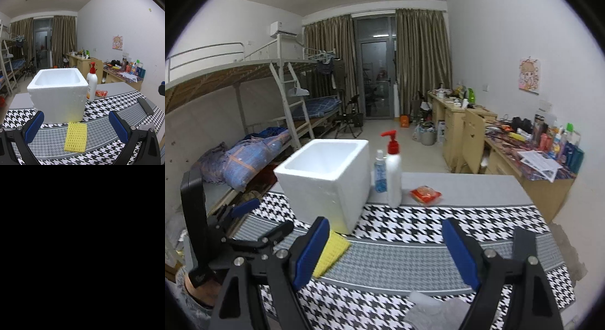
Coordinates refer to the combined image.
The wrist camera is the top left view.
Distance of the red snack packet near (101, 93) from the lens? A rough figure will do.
Approximately 438mm.

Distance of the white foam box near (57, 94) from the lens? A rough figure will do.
Approximately 197mm.

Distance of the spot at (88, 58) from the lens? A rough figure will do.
Approximately 2011mm.

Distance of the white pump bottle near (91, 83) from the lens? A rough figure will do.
Approximately 351mm.

